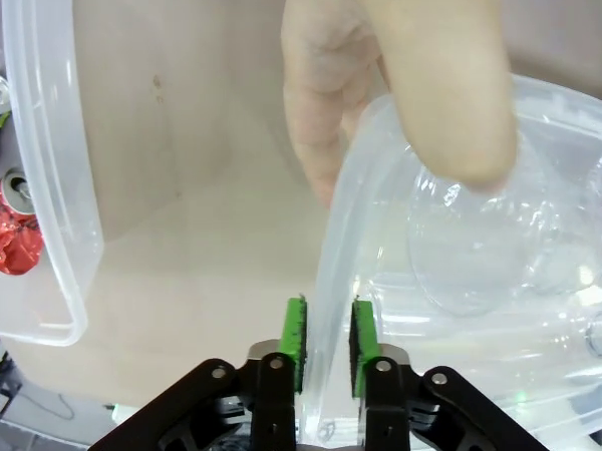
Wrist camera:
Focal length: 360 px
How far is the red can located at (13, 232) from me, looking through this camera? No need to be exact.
about 0.25 meters
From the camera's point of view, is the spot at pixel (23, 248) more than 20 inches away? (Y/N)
N
